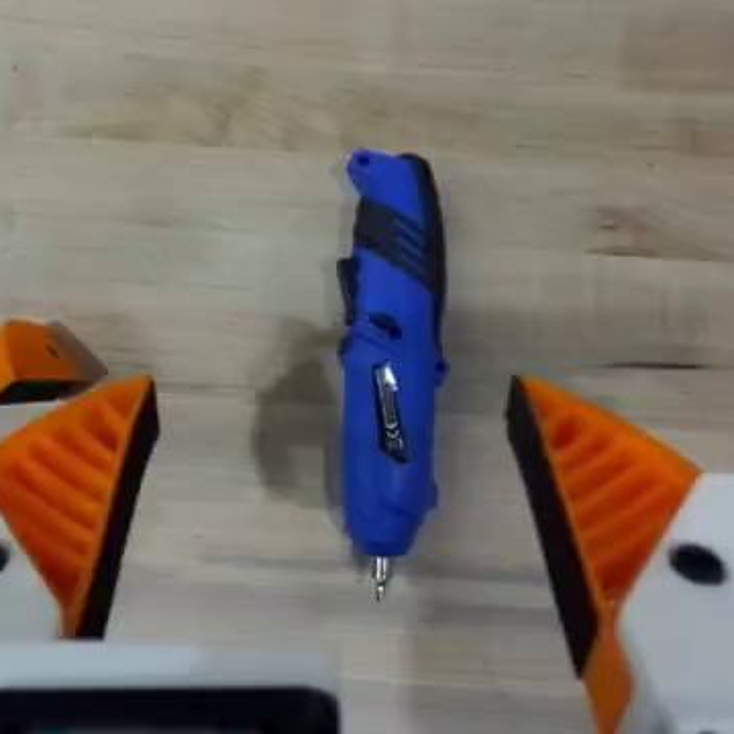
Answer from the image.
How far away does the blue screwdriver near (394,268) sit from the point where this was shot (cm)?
37.2
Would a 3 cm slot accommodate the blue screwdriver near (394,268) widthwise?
No.
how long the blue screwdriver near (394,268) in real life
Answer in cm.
22.5
